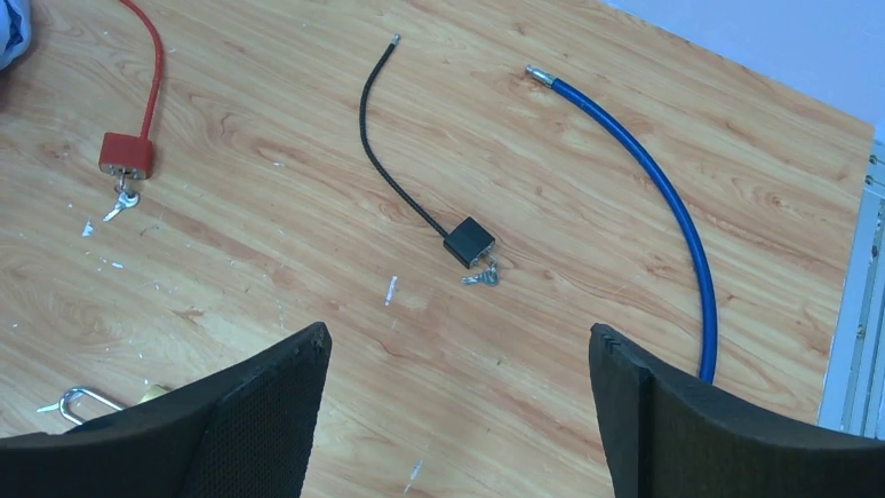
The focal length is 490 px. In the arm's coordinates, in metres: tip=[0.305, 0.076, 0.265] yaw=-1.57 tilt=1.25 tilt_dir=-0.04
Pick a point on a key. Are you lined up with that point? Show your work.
Key: at (126, 203)
Where the gripper would land if lowered straight down: (431, 417)
Offset right in the image ≈ -0.264 m
Offset up in the image ≈ 0.167 m
Image right, in the arm's axes = (cos(yaw), sin(yaw)) = (cos(-1.57), sin(-1.57)) = (0.001, -1.000)
Image up, in the arm's axes = (-sin(yaw), cos(yaw)) = (1.000, 0.001)
Move = offset right * image right + offset up * image up = -0.264 * (0.001, -1.000) + 0.167 * (1.000, 0.001) = (0.167, 0.264) m
Goal = tip + move = (0.305, 0.076) + (0.167, 0.264) = (0.472, 0.340) m
Length of the move = sqrt(0.167^2 + 0.264^2) = 0.312 m
Lined up (within 0.02 m)? 0.312 >= 0.02, so no
